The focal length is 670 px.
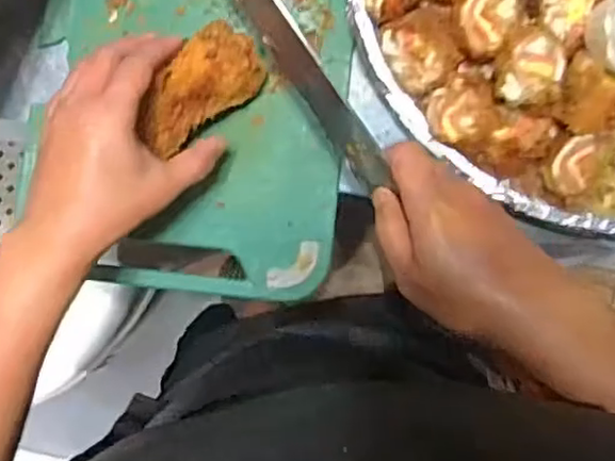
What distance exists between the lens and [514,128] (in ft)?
1.39

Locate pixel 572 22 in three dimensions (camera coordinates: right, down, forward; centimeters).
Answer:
(16.7, -13.1, 41.4)

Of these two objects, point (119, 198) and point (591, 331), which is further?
point (119, 198)

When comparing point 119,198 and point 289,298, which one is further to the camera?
point 289,298

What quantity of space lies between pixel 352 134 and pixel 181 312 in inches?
30.15

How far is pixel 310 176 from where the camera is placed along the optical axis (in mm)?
459

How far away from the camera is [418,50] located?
418mm

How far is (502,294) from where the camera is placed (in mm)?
331

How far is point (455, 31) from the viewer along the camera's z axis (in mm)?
405

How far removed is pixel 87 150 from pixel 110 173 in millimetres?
17

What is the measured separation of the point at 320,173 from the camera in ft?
1.51

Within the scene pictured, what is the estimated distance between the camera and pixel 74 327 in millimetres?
650

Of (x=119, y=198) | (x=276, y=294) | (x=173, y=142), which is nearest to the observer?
(x=119, y=198)

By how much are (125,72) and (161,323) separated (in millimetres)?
762

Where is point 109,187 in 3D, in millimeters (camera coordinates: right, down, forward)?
(-108, -24, 363)

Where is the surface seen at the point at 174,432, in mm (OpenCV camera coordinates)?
(-50, 74, 265)

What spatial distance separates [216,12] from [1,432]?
287 mm

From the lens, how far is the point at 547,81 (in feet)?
1.30

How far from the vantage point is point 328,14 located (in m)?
0.46

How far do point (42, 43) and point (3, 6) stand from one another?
0.119ft

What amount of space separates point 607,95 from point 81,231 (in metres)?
0.31

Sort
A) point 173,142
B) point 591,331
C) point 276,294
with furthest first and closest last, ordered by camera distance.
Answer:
point 276,294, point 173,142, point 591,331
